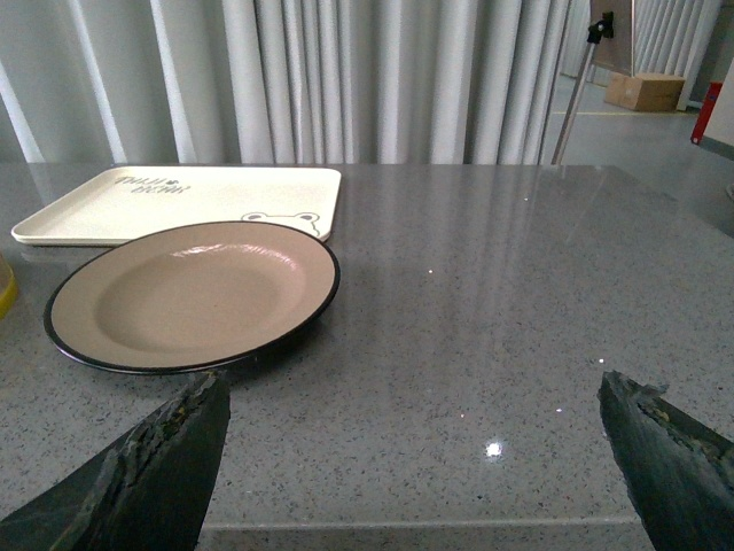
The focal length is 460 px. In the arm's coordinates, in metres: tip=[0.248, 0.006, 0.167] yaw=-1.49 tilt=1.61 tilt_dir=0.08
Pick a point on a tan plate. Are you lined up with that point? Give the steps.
Tan plate: pixel (189, 297)
Going straight down, the gripper lands: below the picture
Gap right in the picture ≈ -0.168 m
Gap up in the picture ≈ 0.267 m
Picture right, in the arm's axes = (cos(yaw), sin(yaw)) = (cos(-1.49), sin(-1.49)) = (0.081, -0.997)
Picture up, in the arm's axes = (-sin(yaw), cos(yaw)) = (0.997, 0.081)
Move = gap right × picture right + gap up × picture up = -0.168 × (0.081, -0.997) + 0.267 × (0.997, 0.081) = (0.253, 0.189) m
Goal = tip + move = (0.248, 0.006) + (0.253, 0.189) = (0.501, 0.195) m
Distance to move = √(0.253² + 0.189²) = 0.316 m
Lined up (within 0.02 m)? 0.316 ≥ 0.02, so no
